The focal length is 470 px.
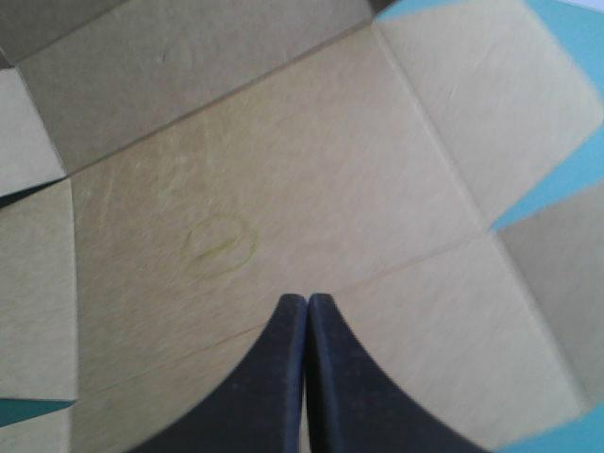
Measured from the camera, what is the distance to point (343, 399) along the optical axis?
0.241 ft

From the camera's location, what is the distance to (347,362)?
85mm

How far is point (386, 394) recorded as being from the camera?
0.08m

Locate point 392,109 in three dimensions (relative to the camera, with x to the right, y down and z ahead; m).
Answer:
(0.090, -0.094, 0.461)

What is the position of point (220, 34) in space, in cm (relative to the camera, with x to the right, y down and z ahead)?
(-8.4, -17.8, 49.0)

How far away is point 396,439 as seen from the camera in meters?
0.06

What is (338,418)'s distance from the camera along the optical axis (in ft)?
0.22

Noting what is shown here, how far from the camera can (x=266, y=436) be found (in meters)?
0.06

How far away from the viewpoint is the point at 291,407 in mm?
72

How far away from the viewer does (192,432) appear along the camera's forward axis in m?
0.06

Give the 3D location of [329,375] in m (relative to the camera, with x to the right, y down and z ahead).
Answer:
(0.005, 0.030, 0.081)

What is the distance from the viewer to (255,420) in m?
0.07
